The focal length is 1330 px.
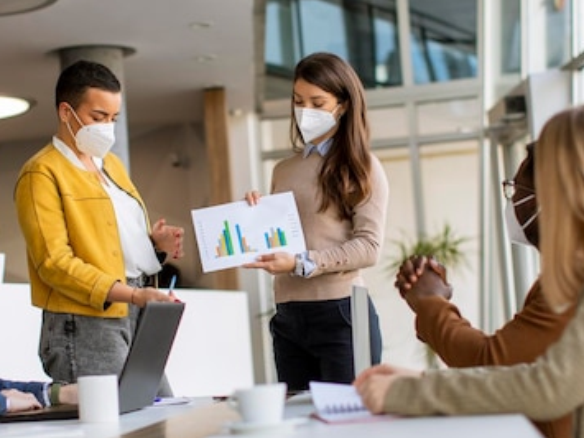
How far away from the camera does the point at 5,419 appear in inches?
108

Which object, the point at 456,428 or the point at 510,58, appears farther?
the point at 510,58

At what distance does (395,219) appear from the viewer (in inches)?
506

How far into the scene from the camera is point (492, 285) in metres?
12.0

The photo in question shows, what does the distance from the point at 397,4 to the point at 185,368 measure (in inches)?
196

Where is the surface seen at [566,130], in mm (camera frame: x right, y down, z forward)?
(412, -132, 1995)

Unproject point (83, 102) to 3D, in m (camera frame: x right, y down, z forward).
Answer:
(-0.59, -0.33, 3.73)

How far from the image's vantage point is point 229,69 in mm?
11211

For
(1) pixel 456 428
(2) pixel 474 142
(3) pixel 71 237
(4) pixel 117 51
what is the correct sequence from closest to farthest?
(1) pixel 456 428 < (3) pixel 71 237 < (4) pixel 117 51 < (2) pixel 474 142

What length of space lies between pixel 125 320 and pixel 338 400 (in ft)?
4.45

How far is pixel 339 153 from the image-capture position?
3698 mm

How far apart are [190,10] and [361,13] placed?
4.13m

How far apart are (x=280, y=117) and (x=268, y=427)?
36.7ft

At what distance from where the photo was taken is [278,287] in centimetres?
366

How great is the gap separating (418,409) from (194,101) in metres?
10.8

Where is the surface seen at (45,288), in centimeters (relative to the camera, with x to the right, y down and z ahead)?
(-65, 19, 351)

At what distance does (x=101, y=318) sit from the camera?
11.4 feet

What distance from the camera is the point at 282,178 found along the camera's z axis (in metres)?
3.79

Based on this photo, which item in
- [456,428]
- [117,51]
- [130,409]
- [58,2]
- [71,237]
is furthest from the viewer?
[117,51]

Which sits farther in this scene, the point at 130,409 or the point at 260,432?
the point at 130,409

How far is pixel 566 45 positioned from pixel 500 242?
301 centimetres

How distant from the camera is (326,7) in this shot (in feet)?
41.6

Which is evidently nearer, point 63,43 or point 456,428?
point 456,428
